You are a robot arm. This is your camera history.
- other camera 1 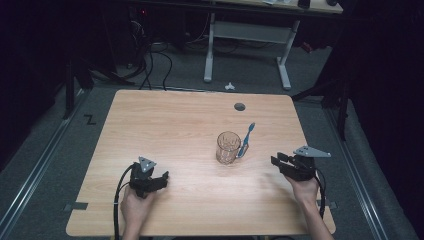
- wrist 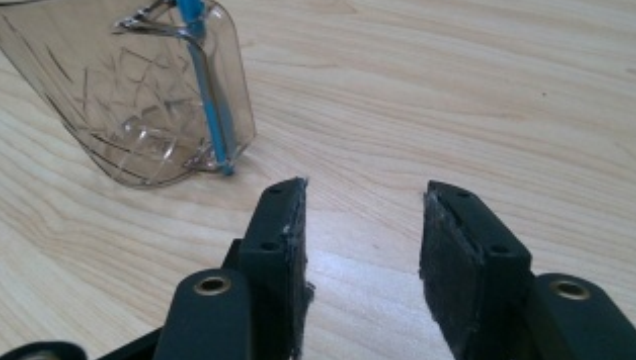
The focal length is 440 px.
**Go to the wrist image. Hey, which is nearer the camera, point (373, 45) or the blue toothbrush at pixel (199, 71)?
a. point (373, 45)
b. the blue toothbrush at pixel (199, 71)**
b

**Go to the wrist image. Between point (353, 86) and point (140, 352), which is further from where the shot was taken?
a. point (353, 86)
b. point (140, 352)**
a

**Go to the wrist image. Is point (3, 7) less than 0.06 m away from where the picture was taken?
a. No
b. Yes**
a

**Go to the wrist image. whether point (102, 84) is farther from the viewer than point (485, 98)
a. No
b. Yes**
a

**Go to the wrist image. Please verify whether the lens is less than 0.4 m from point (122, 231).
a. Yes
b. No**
a

